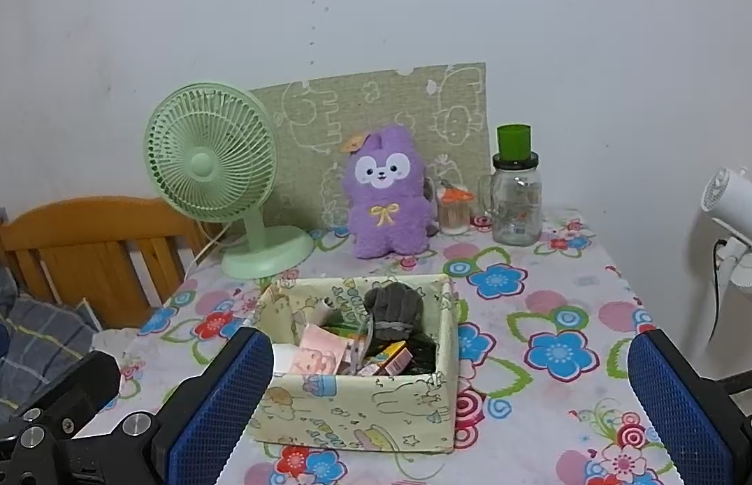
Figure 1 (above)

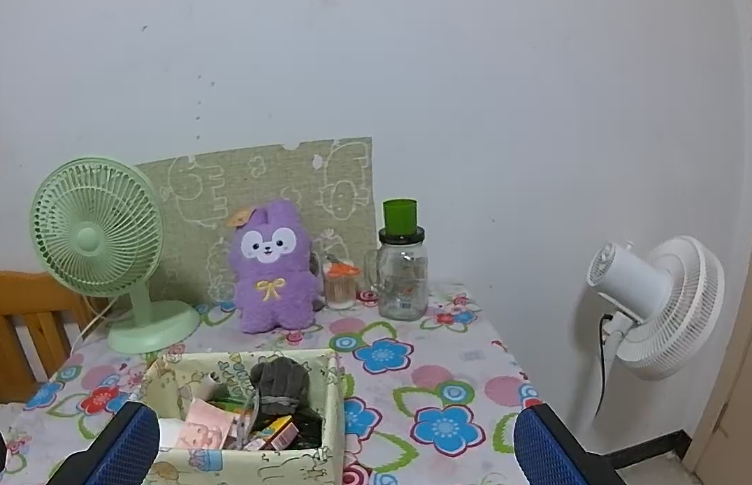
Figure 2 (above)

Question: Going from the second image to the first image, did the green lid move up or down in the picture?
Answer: up

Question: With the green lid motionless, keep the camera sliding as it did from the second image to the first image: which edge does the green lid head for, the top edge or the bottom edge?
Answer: the top edge

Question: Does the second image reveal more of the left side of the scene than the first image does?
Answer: no

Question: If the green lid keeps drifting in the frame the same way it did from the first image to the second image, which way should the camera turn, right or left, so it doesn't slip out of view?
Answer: left

